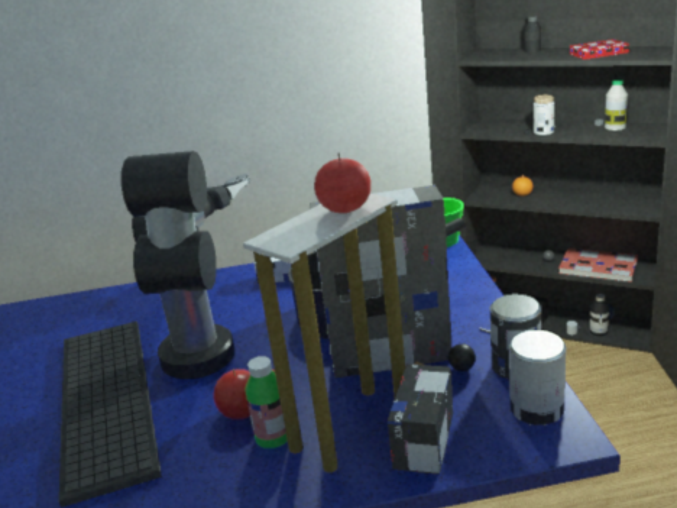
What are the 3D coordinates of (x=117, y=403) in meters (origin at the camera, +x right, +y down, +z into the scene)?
(-0.338, 0.228, 1.144)

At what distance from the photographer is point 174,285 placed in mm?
1146

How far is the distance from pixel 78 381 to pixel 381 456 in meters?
0.531

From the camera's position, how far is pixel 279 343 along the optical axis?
937mm

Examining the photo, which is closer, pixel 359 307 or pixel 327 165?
pixel 327 165

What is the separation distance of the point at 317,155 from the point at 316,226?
0.861 metres

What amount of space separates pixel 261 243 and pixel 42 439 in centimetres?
50.9

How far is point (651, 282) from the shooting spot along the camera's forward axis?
8.029 ft

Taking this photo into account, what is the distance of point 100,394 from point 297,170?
76.0 centimetres

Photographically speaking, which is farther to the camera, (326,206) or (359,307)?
(359,307)

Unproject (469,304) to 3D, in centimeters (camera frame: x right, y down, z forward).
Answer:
(23.3, 9.0, 131.2)

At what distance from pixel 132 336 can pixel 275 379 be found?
0.419 m

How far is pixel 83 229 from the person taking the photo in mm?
1729

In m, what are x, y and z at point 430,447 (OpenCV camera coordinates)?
(0.115, 0.243, 0.927)

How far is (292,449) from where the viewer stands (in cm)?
101.0

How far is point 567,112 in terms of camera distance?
2.502 metres

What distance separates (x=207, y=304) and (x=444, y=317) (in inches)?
15.05

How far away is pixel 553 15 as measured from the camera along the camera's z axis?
2.388 metres

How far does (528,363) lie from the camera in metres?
0.960

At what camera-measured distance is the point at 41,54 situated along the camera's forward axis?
5.112ft
